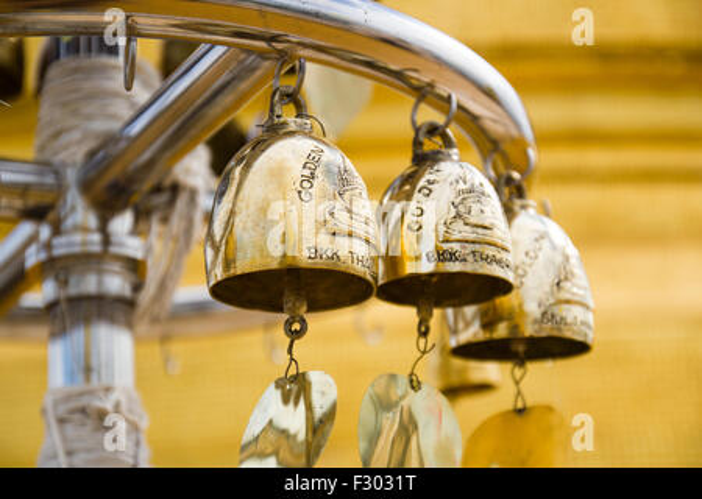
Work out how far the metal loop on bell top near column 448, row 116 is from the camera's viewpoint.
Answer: Approximately 68.4 centimeters.
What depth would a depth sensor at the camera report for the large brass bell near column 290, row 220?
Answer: I'd estimate 60.8 centimeters.
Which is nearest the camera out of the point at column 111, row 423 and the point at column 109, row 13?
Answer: The point at column 109, row 13 is closest.
